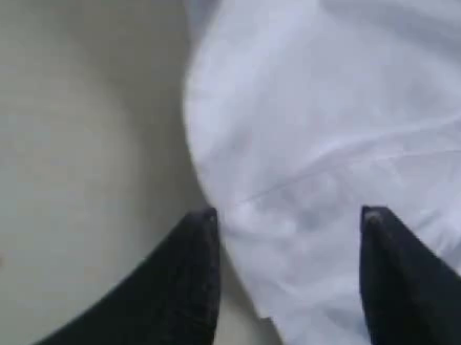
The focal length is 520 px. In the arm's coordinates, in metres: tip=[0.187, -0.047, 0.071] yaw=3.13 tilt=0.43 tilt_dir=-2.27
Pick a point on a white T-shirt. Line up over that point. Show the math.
White T-shirt: pixel (370, 90)
Where the gripper would land: (235, 192)
Gap right in the picture ≈ 0.062 m
Gap up in the picture ≈ 0.037 m
Picture right, in the arm's axes = (cos(yaw), sin(yaw)) = (cos(3.13), sin(3.13)) = (-1.000, 0.012)
Picture up, in the arm's axes = (-sin(yaw), cos(yaw)) = (-0.012, -1.000)
Move = gap right × picture right + gap up × picture up = 0.062 × (-1.000, 0.012) + 0.037 × (-0.012, -1.000) = (-0.062, -0.036) m
Target = tip + move = (0.187, -0.047) + (-0.062, -0.036) = (0.125, -0.083) m
Length of the move = √((-0.062)² + (-0.036)²) = 0.072 m
Lined up before moving (within 0.02 m)? 0.072 ≥ 0.02, so no
